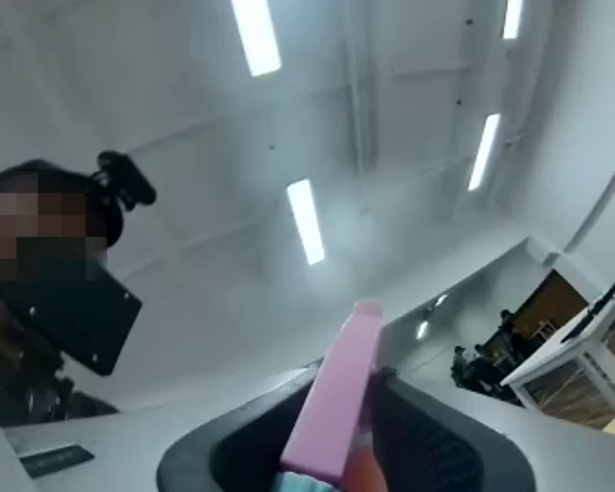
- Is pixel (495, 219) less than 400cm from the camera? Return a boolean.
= false
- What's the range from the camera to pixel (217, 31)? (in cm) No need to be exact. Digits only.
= 237
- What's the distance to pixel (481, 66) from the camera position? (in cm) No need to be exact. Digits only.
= 318
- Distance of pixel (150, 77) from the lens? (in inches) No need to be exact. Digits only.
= 97
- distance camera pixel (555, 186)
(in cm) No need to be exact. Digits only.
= 397
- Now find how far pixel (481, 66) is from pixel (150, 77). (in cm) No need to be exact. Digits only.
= 447
